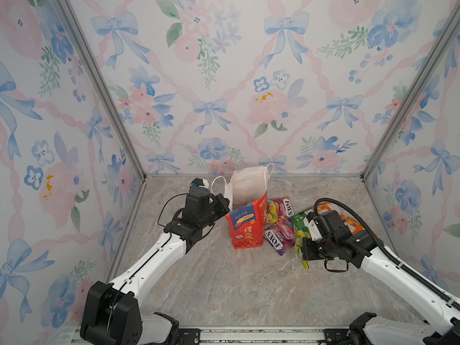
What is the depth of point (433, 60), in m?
0.807
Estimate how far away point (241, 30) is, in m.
0.783
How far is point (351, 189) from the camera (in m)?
1.185
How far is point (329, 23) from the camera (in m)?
0.768
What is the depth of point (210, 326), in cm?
78.6
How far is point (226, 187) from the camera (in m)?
0.845
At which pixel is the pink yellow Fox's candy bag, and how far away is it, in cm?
(278, 209), 106.3 cm
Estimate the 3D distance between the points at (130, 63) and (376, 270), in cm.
101.0
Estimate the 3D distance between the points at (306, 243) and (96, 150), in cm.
83.7
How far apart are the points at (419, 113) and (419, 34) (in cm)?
26.8
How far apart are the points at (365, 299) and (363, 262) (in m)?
0.416
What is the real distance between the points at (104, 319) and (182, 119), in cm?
82.4
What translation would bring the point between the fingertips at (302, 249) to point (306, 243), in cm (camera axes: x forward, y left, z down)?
-10.1, 1.5, -4.1
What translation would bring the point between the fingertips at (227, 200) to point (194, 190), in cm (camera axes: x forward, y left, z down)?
-18.9, 7.9, -2.7
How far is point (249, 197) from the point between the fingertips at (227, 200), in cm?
20.9
